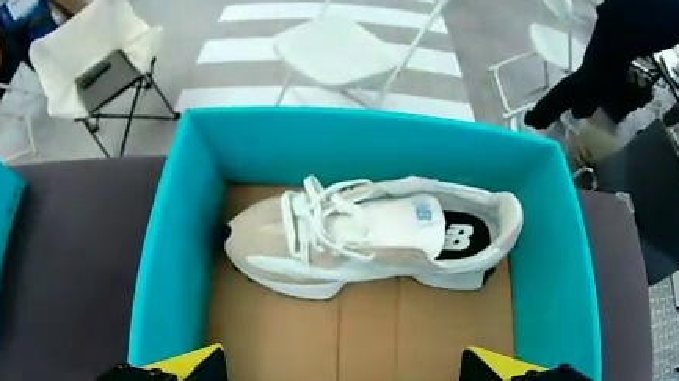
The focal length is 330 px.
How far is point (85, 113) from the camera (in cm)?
90.9
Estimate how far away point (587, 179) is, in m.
0.949
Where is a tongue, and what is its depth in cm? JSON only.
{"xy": [411, 221], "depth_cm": 28.3}
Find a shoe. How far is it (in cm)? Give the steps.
Location: (317, 239)
Opposite edges: (373, 279), (374, 182)
Span in pixels = √((374 − 373)² + (279 − 182)²) = 97 px
Real span ≈ 8.7 cm
Depth = focal length × real span / span in pixels = 330 × 8.7 / 97 = 29.6 cm
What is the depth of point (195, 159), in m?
0.283
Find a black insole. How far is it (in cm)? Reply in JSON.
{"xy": [468, 234], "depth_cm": 33.3}
